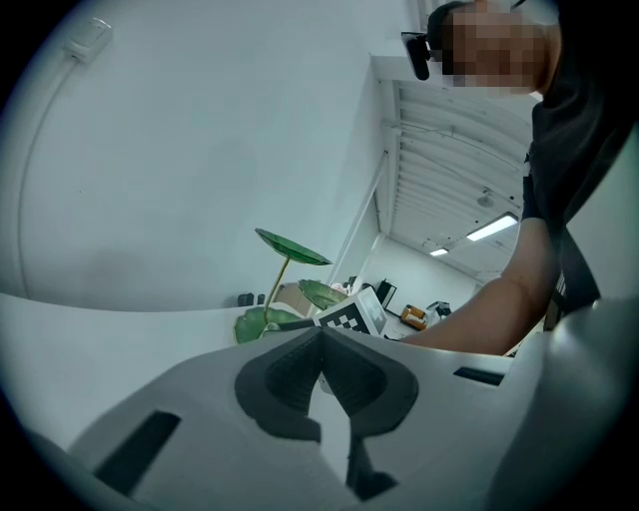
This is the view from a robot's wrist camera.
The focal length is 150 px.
Query: Which is the more faraway one, the spot at pixel [444, 225] or the spot at pixel [382, 280]?
(a) the spot at pixel [382, 280]
(b) the spot at pixel [444, 225]
Result: (a)
Query: Which is the more faraway one, the spot at pixel [225, 345] or the spot at pixel [395, 292]?
(a) the spot at pixel [395, 292]
(b) the spot at pixel [225, 345]
Result: (a)
Query: Which is the more faraway one, the spot at pixel [231, 123] or the spot at pixel [408, 276]?
(a) the spot at pixel [231, 123]
(b) the spot at pixel [408, 276]
Result: (b)
